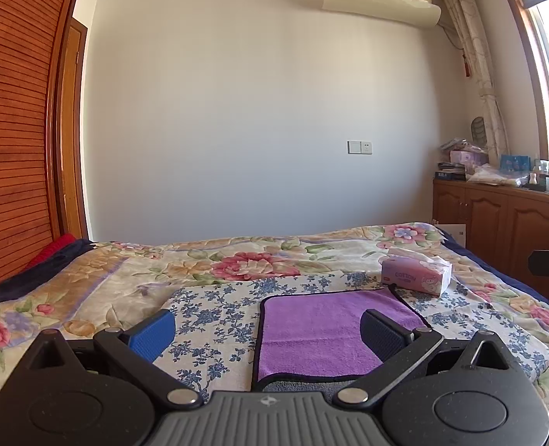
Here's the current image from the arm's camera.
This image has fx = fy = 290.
Question: How far does the pink tissue box @ [416, 275] lie from the point of view of this shot (millimeters)?
Answer: 564

Question: How far does the spot at [159, 386] sit from the purple towel @ [317, 331] (millimeters)?
Answer: 412

Question: Quick check: how far is the pink tissue box @ [416, 275] from the blue-flowered cloth @ [213, 310] (millimeters)?
Answer: 434

Question: What's the z-distance of the purple towel @ [317, 331] from the camera (millimeters)?
Answer: 436

